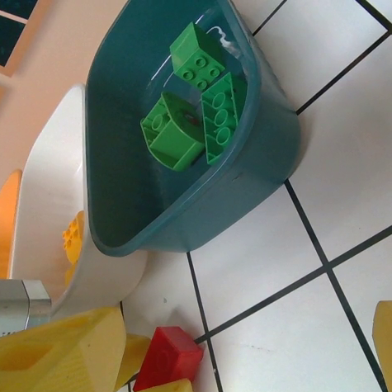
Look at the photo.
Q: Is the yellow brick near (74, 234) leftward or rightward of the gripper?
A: Left.
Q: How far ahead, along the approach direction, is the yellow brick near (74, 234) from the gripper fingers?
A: About 23.0 centimeters.
